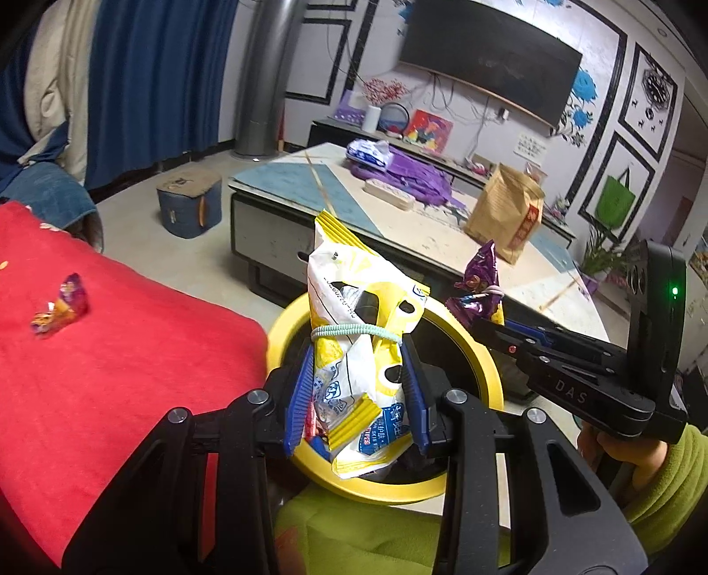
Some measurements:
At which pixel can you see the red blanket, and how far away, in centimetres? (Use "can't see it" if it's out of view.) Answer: (132, 354), 13.7 centimeters
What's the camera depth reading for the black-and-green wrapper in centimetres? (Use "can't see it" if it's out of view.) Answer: can't see it
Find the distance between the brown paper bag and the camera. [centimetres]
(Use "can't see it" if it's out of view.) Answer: 64.7 centimeters
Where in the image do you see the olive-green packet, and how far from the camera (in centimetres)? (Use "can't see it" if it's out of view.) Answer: can't see it
